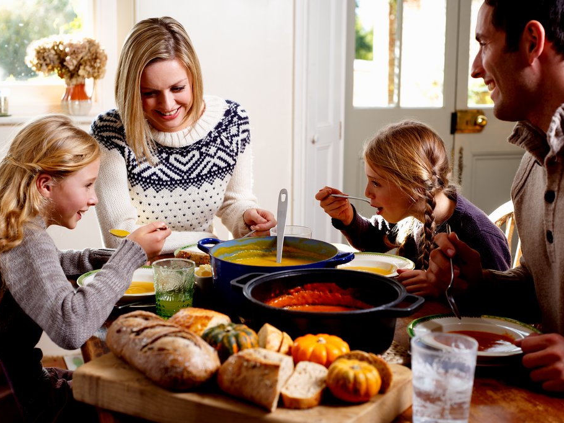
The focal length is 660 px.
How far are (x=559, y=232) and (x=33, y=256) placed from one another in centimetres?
103

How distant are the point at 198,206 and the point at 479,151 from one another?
7.86 feet

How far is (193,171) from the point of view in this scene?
2241 millimetres

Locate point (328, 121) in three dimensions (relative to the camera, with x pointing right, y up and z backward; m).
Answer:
(0.27, 0.51, -3.76)

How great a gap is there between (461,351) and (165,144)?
1.53 metres

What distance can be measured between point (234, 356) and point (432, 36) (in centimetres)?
343

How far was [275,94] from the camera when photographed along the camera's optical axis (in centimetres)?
351

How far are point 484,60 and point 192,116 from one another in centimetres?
110

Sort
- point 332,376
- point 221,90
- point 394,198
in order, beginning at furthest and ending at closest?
point 221,90 → point 394,198 → point 332,376

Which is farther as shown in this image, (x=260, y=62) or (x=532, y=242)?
(x=260, y=62)

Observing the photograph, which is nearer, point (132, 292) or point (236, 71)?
point (132, 292)

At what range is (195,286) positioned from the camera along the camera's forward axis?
1436 mm

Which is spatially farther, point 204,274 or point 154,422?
point 204,274

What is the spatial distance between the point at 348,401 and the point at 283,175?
2788 mm

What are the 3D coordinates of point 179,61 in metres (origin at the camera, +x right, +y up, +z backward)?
(-0.33, 0.48, -2.09)

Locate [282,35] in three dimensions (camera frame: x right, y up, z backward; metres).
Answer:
(0.00, 0.93, -3.46)

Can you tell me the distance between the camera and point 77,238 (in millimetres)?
3135

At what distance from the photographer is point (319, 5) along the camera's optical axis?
3.56 m

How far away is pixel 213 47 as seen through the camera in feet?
10.9

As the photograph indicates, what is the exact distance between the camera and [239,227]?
223 cm

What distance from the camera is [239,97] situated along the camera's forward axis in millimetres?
3432

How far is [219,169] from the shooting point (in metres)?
2.28

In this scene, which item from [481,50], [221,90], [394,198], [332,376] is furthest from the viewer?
[221,90]
